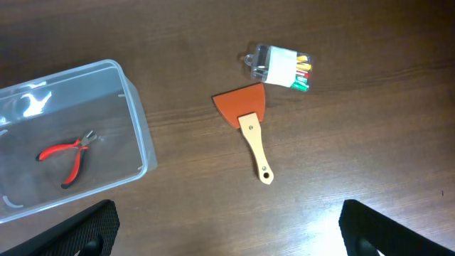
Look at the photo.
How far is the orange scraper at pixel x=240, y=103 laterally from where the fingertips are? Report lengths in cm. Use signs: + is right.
2.6

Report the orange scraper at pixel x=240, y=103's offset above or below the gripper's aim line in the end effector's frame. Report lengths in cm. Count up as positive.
-6.8

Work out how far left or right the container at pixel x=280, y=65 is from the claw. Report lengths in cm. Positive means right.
9.7

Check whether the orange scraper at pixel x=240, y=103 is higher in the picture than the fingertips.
yes

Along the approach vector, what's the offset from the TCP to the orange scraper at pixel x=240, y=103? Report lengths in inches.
13.5

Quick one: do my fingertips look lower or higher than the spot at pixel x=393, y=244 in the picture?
higher

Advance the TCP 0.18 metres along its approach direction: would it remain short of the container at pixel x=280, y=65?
yes

